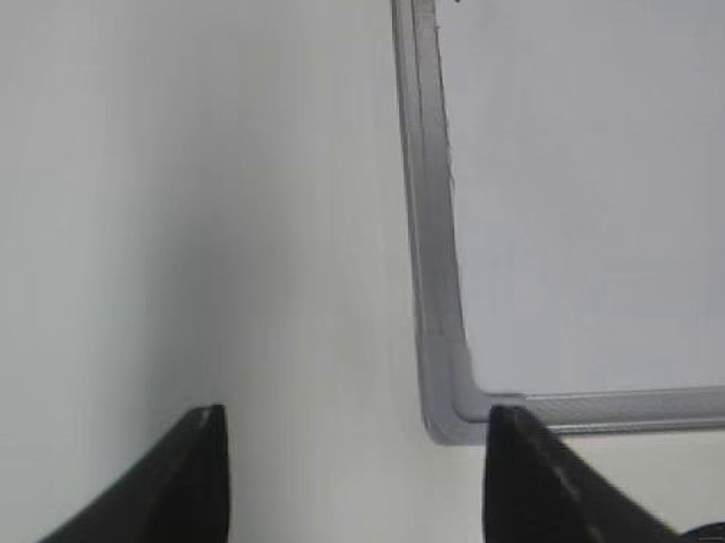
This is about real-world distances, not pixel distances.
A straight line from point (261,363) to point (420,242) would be 8.8 cm long.
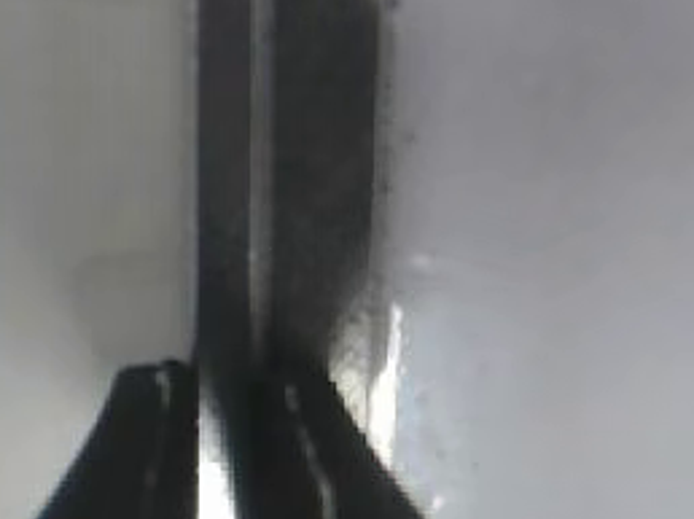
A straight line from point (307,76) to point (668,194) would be 3.1 cm long.
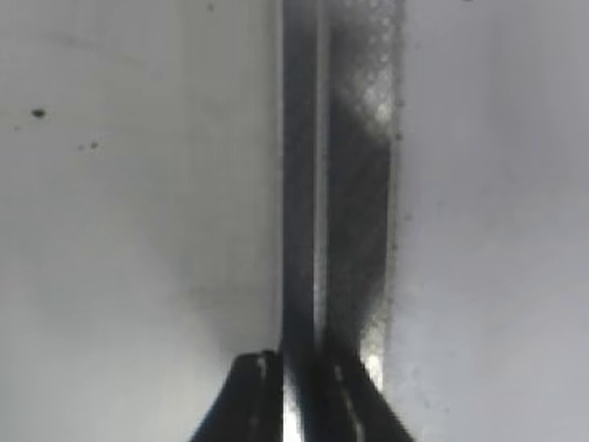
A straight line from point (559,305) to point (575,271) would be 0.6 cm long.
